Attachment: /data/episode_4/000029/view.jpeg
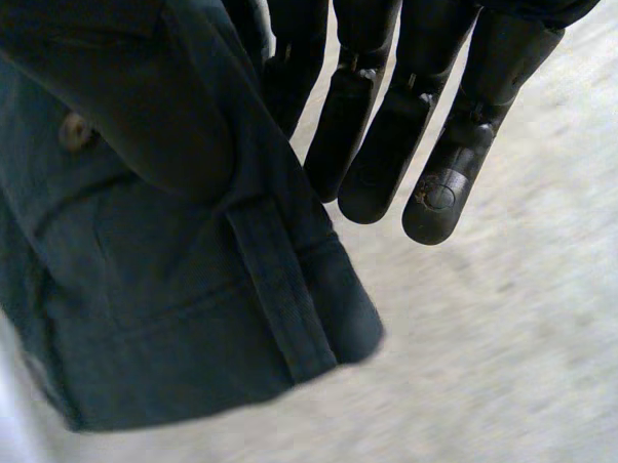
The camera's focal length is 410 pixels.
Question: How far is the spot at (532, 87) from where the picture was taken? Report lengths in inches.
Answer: 23.9 inches

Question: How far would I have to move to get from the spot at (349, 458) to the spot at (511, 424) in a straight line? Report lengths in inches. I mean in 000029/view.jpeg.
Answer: 8.0 inches

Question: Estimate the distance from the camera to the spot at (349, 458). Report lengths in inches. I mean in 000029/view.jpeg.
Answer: 18.9 inches

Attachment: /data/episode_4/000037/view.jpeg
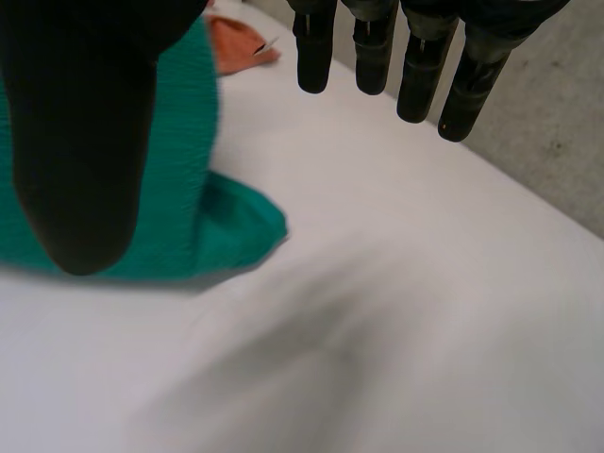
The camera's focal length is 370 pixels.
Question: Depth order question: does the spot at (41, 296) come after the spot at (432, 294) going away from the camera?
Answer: no

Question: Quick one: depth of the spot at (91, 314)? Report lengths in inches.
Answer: 9.0 inches

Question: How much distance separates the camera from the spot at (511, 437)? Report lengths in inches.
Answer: 10.0 inches

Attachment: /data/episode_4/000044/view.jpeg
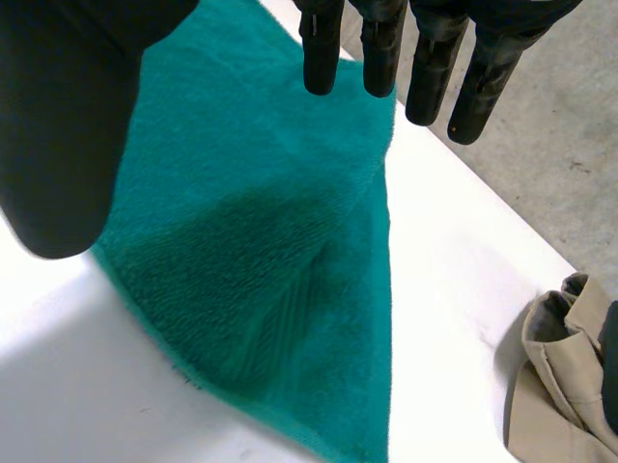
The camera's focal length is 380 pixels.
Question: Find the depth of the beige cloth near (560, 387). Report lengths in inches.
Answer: 9.4 inches

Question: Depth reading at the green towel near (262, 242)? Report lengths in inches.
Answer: 8.9 inches

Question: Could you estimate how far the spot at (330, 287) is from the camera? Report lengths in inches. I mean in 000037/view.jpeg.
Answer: 12.0 inches

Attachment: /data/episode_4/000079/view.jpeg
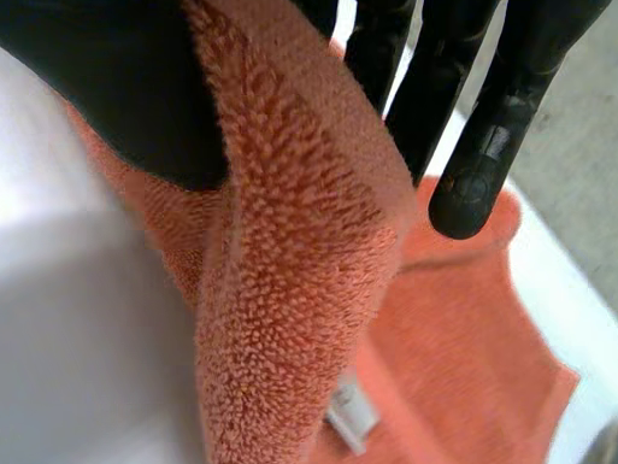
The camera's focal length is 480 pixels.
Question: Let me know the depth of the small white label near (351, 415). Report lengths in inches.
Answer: 8.0 inches

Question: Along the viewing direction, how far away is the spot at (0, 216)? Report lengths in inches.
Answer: 6.2 inches

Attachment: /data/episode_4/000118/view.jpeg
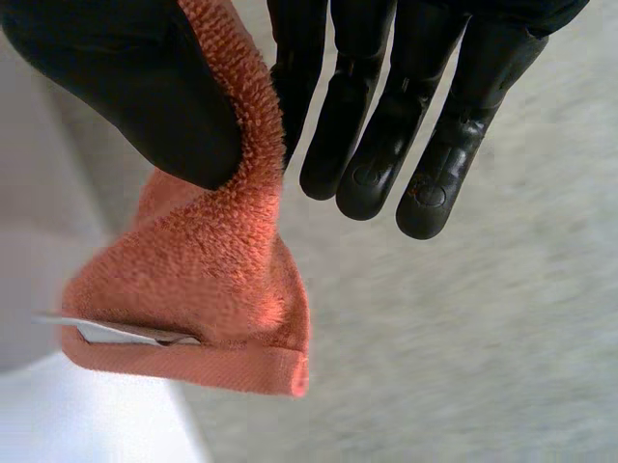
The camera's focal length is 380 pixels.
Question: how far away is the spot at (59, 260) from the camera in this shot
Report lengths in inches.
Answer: 18.1 inches

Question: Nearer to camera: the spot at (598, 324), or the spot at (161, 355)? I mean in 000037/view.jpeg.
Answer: the spot at (161, 355)

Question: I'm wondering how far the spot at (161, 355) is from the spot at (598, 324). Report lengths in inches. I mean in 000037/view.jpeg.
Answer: 16.8 inches

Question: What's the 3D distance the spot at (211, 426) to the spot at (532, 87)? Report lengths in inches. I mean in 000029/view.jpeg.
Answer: 25.8 inches

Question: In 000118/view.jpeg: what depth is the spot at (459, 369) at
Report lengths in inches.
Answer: 22.5 inches

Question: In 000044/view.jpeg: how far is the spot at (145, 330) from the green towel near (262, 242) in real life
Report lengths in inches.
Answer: 3.3 inches

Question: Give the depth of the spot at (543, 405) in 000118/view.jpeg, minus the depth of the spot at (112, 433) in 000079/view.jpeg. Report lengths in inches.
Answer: 17.0 inches

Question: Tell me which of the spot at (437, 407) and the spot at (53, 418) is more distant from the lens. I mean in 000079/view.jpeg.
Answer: the spot at (437, 407)

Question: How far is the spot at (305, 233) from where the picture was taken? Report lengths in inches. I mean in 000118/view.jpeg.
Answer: 22.2 inches

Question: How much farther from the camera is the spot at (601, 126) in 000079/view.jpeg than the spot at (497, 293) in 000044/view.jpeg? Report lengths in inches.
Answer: 6.7 inches

